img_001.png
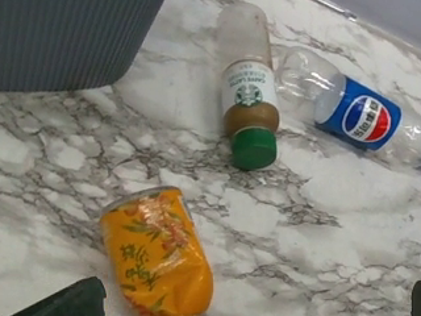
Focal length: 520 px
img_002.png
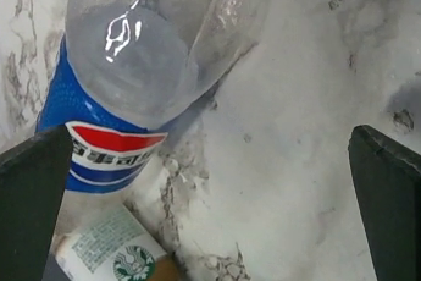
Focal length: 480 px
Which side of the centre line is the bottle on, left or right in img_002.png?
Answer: Left.
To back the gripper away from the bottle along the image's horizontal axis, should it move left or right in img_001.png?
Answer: Left.
